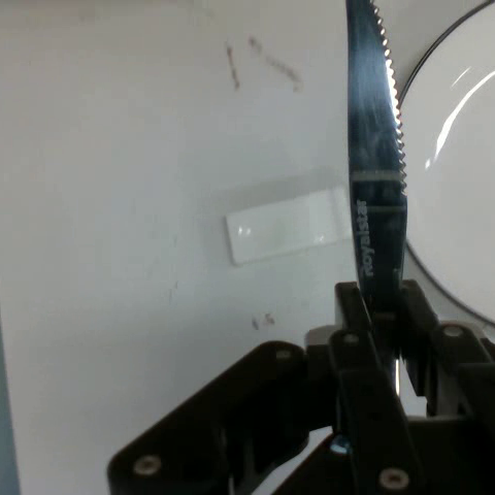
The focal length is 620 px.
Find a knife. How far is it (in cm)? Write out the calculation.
Position in the image: (377, 200)
Edge pixels: (348, 157), (403, 153)
Size in the image = √((403 - 348)² + (157 - 153)²) = 55 px
Real size ≈ 1.5 cm
Distance = focal length × real size / size in the image = 620 × 1.5 / 55 = 16.9 cm
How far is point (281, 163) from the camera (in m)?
0.375
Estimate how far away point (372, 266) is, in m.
0.187
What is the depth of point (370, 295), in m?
0.190
